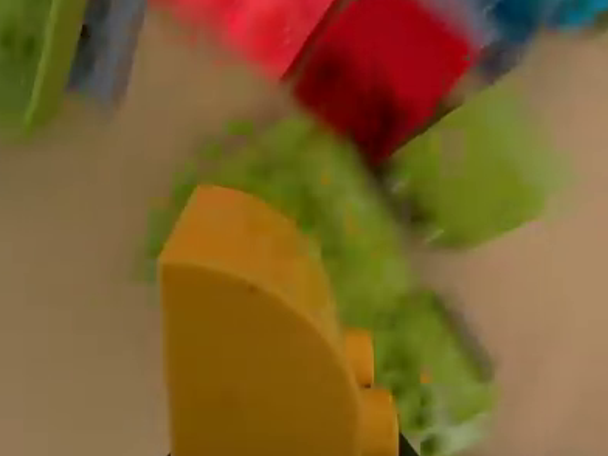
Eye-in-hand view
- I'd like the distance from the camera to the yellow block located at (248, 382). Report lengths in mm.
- Maybe 60 millimeters.
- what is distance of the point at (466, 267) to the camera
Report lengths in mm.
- Depth: 171 millimeters.
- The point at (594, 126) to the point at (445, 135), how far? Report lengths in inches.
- Roughly 2.0 inches.
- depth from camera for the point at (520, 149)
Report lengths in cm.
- Roughly 14.2 centimeters from the viewpoint.
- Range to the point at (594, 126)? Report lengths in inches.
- The camera is 6.6 inches from the point at (594, 126).
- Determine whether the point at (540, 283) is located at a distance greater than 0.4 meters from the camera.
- nope
